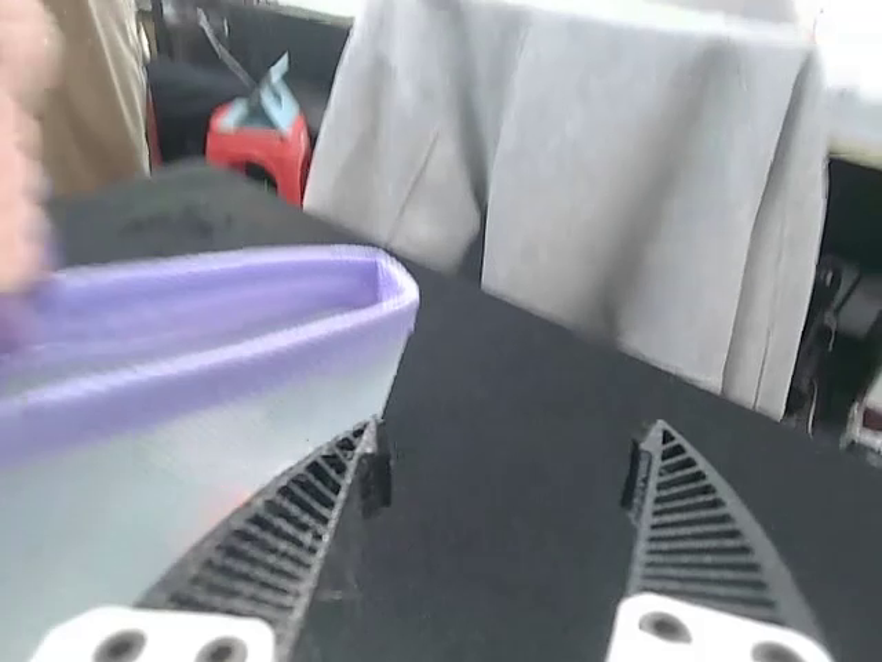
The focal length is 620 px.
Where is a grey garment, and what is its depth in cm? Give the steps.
Pixel: (631, 151)
Edge pixels: (328, 112), (821, 231)
Apparent size = √((821 − 328)² + (231 − 112)²) = 507 px
True size ≈ 52.7 cm
Depth = focal length × true size ÷ apparent size = 620 × 52.7 ÷ 507 = 64.4 cm
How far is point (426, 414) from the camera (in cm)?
43.1
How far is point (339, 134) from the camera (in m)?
0.736
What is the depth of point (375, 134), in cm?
72.3
